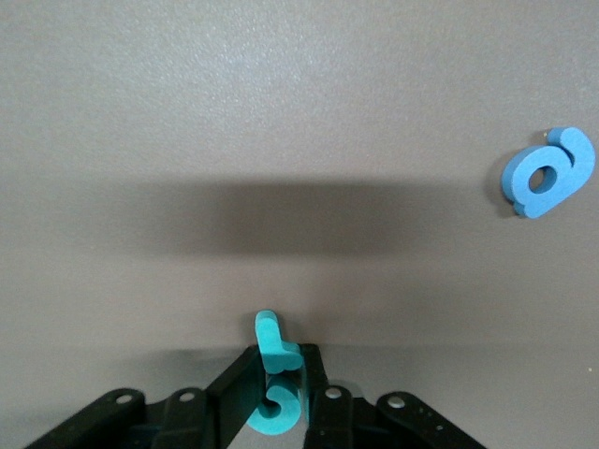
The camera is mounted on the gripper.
Input: Tell me which of the spot at 13,171 and the spot at 540,426 sits nearer to the lens.
Output: The spot at 13,171.
Input: What is the depth value of the teal foam letter located at 274,344?
Output: Approx. 142 millimetres.
Input: Give the 3D distance separating the spot at 115,63 and the teal foam letter located at 274,344.
Output: Approx. 118 millimetres.
Input: The spot at 270,166 to the spot at 256,404, how far?
Output: Approx. 95 millimetres.
Input: Looking at this photo, what's the depth of the spot at 170,75?
Output: Approx. 127 millimetres.
Input: what is distance of the spot at 256,404 to the camera
Output: Approx. 146 millimetres.
